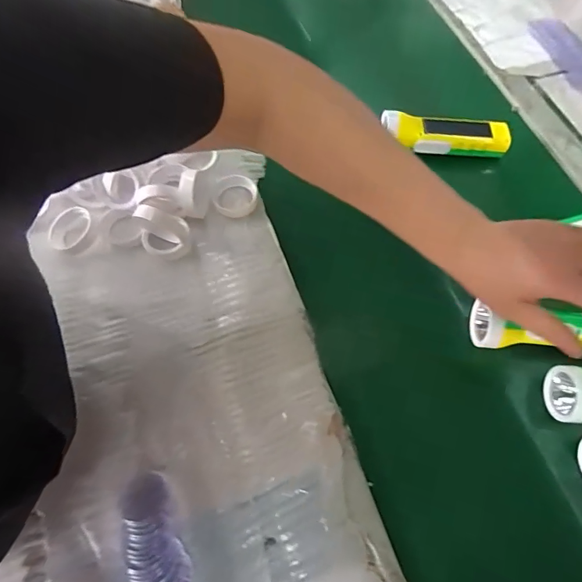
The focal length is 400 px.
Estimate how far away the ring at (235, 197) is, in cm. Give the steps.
Opposite edges: (212, 197), (259, 197)
Real span ~ 5.6 cm
Span in pixels = 259 - 212 = 47 px
Depth = focal length * real span / span in pixels = 400 * 5.6 / 47 = 47.7 cm
